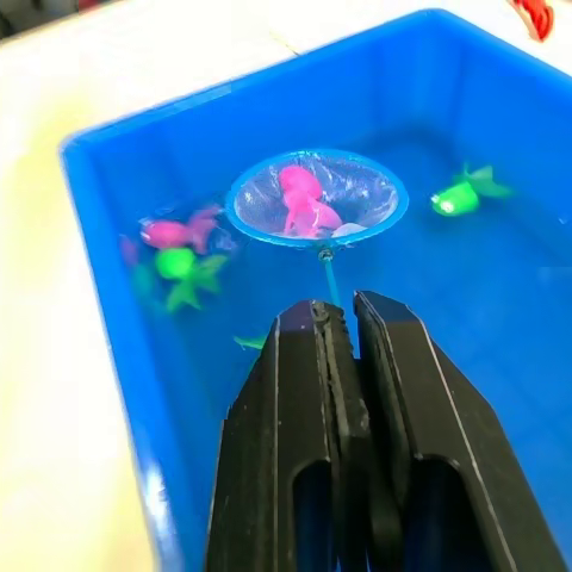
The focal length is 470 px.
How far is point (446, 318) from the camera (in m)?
0.195
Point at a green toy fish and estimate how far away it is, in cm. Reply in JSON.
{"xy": [459, 199], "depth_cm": 22.6}
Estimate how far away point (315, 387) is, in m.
0.064
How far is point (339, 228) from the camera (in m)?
0.186
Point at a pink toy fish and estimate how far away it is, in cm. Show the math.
Pixel: (160, 232)
Edges: (149, 244), (215, 228)
Size in the image = √((215 − 149)² + (244 − 228)²) = 68 px
Physical size ≈ 3.4 cm
Depth = focal length × physical size / size in the image = 470 × 3.4 / 68 = 23.5 cm
